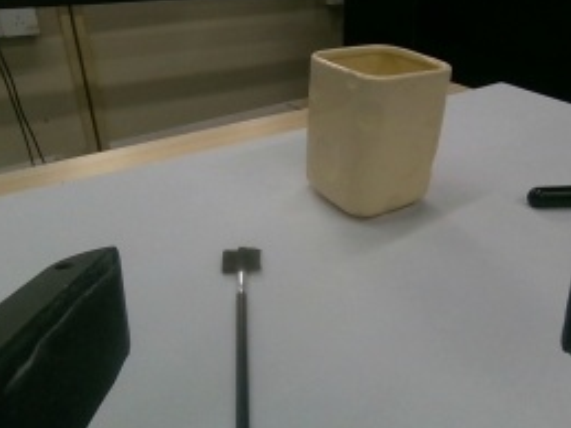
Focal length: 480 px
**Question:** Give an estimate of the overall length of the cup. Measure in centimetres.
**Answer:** 13.7 centimeters

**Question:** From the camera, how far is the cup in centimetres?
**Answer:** 30.7 centimeters

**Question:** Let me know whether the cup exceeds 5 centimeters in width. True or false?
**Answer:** true

